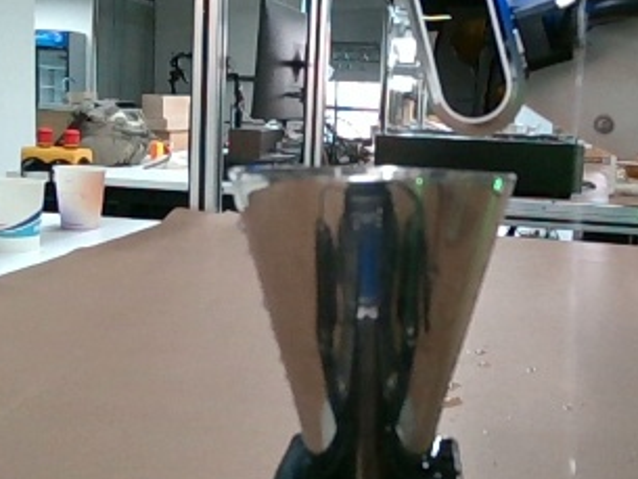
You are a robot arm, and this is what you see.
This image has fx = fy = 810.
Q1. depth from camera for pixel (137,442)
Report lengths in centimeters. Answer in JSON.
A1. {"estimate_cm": 45.5}

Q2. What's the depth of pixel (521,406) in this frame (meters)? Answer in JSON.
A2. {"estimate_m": 0.514}

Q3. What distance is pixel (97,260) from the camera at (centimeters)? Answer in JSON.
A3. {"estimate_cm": 93.6}

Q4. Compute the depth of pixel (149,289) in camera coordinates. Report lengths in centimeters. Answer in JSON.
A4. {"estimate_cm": 80.6}

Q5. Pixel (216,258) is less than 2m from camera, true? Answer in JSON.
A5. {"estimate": true}

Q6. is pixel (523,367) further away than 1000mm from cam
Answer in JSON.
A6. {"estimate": false}

